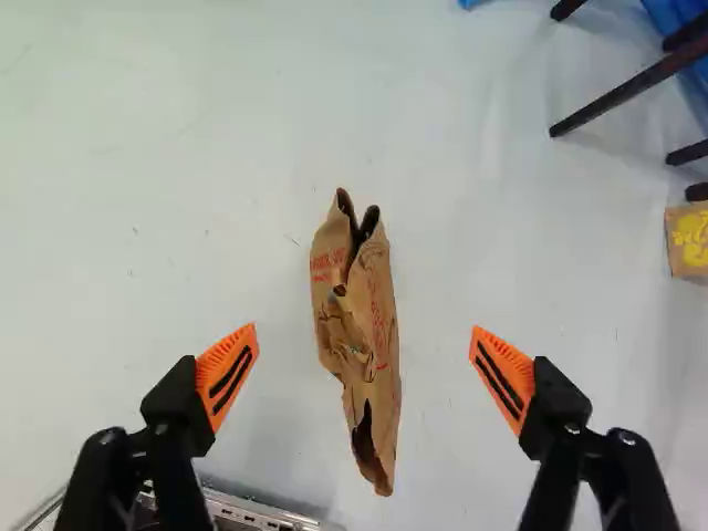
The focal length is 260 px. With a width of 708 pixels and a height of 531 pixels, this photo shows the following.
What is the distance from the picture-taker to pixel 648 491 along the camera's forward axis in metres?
0.080

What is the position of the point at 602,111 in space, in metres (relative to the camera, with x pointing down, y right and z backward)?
(-0.392, 0.562, -0.607)

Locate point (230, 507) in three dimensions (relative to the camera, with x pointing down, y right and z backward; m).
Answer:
(0.483, -0.281, -0.539)

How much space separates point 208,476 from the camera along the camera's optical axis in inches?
23.73

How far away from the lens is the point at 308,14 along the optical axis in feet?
2.049

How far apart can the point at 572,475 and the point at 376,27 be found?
89.5 cm

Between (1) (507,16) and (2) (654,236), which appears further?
(2) (654,236)

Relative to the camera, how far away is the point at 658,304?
0.798 metres

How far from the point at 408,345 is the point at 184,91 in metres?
0.800

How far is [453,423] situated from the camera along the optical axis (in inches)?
27.25

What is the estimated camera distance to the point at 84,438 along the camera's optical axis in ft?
1.842

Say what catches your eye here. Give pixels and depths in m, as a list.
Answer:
- floor (133, 165): 0.574 m

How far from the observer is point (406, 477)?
0.674 metres

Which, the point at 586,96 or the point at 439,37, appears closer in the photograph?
the point at 439,37

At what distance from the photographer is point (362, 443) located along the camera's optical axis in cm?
33.0

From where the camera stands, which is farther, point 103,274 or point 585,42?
point 585,42

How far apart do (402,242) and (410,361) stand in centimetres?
30.3

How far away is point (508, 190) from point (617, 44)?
62.8 cm
